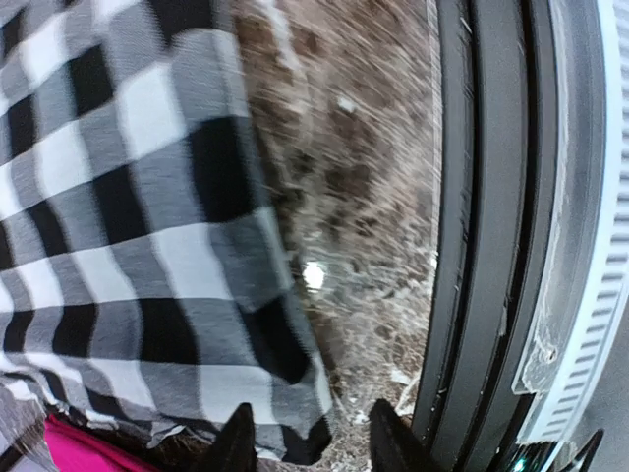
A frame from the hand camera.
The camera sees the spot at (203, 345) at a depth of 17 centimeters.
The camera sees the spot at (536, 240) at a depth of 14 centimeters.
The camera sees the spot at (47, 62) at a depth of 15 centimeters.
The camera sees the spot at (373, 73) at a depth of 13 centimeters.
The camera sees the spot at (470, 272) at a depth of 15 centimeters.
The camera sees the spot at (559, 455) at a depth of 17 centimeters.
